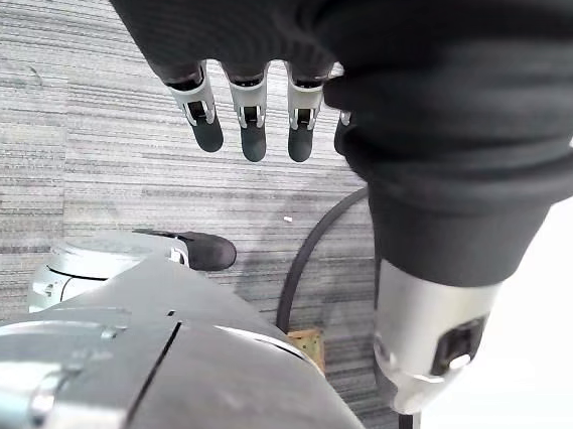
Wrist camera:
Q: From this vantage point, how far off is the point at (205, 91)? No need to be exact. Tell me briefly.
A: About 149 millimeters.
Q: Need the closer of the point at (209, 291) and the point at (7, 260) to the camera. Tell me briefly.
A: Closer: the point at (209, 291)
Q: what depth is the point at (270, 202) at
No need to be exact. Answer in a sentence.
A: It's about 616 millimeters away.
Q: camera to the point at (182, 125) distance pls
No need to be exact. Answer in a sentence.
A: Its depth is about 590 millimeters.
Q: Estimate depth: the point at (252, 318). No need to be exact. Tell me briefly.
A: 145 millimeters or so.
